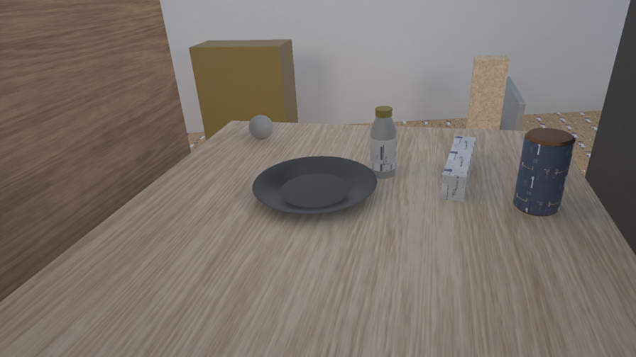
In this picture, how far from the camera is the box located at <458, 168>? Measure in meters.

0.703 m

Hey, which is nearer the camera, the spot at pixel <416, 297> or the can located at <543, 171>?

The spot at pixel <416, 297>

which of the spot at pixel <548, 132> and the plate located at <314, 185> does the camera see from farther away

The plate located at <314, 185>

